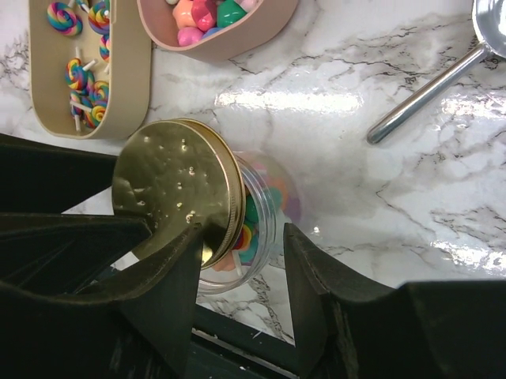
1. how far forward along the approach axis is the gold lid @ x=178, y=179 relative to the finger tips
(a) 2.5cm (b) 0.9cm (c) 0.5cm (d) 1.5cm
(a)
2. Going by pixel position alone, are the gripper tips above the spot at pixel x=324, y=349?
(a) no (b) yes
(b)
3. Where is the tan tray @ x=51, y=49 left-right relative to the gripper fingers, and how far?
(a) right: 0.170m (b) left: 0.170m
(b)
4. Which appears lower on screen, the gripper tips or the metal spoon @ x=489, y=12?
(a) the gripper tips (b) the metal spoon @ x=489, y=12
(a)
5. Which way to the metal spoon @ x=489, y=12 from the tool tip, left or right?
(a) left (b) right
(b)
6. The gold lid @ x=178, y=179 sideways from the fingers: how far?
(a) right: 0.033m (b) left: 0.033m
(b)
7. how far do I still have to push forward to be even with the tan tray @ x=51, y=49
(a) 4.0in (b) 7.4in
(b)
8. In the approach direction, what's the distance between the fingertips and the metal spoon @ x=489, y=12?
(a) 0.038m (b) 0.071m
(b)
